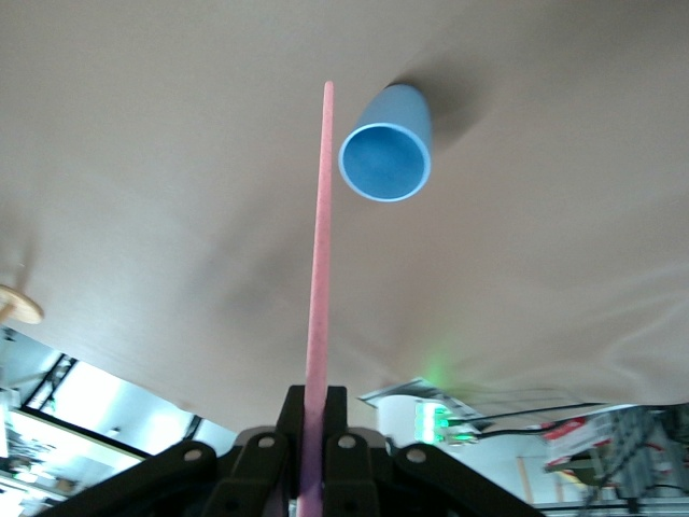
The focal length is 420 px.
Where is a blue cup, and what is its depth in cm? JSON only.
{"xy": [385, 151], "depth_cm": 42.1}
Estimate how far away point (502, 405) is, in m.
0.814
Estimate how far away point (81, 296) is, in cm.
87.7
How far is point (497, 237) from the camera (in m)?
0.518
